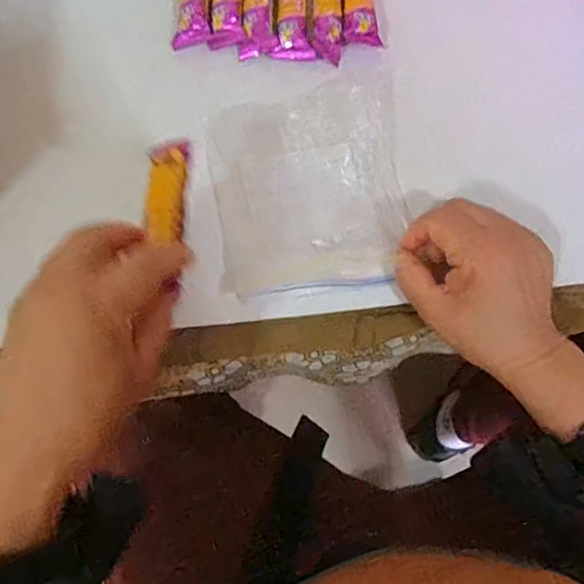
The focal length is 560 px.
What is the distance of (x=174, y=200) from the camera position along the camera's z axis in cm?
31.0

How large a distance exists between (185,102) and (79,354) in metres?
0.237

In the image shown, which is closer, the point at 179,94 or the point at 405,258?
the point at 405,258

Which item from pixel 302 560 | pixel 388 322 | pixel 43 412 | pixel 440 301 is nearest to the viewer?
pixel 43 412

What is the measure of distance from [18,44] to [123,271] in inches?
10.50

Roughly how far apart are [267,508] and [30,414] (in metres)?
0.270

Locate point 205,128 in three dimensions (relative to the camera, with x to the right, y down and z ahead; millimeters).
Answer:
(-64, -120, 408)

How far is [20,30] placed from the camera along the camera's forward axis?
418 mm

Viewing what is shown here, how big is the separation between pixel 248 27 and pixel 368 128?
0.118 metres

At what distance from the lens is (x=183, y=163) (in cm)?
31.3

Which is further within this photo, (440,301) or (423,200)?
(423,200)

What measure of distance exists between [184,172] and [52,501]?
0.179m

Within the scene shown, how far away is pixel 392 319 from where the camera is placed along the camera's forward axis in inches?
15.18

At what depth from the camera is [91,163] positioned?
0.394 metres

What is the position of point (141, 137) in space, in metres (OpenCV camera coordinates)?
(-0.110, -0.113, 0.404)

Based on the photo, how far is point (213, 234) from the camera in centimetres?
39.0

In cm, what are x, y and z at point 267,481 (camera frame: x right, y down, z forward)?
(-2.0, 15.9, 47.2)

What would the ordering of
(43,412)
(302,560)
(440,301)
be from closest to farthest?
1. (43,412)
2. (440,301)
3. (302,560)

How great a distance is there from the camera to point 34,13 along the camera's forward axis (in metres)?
0.422

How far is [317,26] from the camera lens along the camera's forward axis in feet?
1.345

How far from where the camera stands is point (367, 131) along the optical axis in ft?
1.314

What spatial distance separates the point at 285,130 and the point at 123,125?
118 millimetres

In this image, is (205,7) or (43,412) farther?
(205,7)
